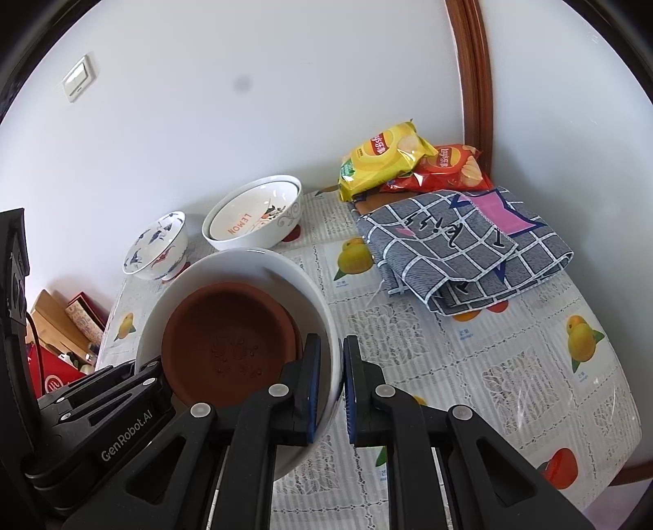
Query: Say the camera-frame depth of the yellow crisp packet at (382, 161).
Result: Approx. 38.3 cm.
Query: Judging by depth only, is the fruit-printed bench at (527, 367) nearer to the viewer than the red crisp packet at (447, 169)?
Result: Yep.
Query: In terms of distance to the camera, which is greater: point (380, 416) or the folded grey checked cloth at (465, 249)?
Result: The folded grey checked cloth at (465, 249).
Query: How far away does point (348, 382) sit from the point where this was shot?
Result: Approx. 8.4 cm.
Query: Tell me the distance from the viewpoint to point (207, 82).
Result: Approx. 33.1 cm.
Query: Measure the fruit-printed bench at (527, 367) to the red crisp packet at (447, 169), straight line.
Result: Approx. 32.6 cm.
